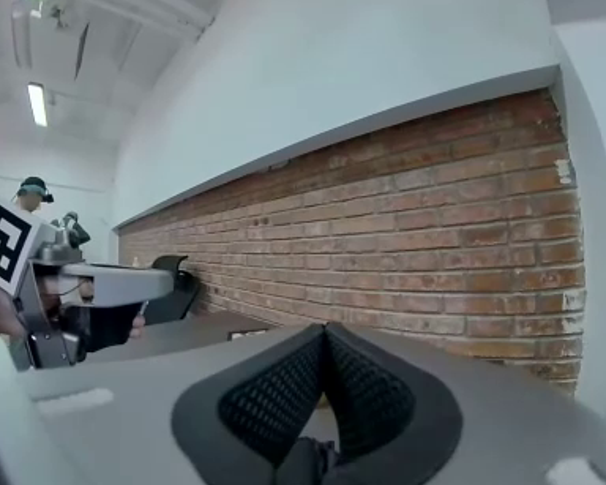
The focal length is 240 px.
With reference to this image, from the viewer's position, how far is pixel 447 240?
557 millimetres

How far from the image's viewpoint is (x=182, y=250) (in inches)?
66.19

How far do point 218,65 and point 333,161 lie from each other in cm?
105.8

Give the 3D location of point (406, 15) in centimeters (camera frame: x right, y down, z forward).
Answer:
(27.8, -62.2, 44.1)

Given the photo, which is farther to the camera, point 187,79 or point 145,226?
point 145,226

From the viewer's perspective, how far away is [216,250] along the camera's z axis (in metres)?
1.324

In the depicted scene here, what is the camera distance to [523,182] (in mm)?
419

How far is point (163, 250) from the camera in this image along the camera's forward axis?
1.994 metres

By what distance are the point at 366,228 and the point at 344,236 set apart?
0.084 meters

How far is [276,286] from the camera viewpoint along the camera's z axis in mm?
993

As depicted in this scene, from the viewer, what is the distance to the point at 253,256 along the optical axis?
109.7 cm

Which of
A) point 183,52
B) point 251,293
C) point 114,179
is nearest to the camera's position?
point 251,293

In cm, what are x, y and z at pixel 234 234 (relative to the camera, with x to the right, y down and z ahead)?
(-35.0, -3.6, 120.2)

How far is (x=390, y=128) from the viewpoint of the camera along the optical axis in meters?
0.639

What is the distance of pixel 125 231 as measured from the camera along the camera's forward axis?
344.7 centimetres

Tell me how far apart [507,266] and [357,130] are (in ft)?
1.783

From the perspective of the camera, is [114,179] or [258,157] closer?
[258,157]

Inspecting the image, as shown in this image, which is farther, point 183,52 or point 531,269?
point 183,52

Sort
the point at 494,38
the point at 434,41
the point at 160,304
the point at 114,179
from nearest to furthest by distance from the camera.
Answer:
the point at 494,38 < the point at 434,41 < the point at 160,304 < the point at 114,179

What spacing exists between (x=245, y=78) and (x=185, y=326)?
113.7cm

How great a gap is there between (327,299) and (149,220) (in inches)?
93.33

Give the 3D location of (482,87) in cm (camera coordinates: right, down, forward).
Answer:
(40.0, -33.6, 37.6)
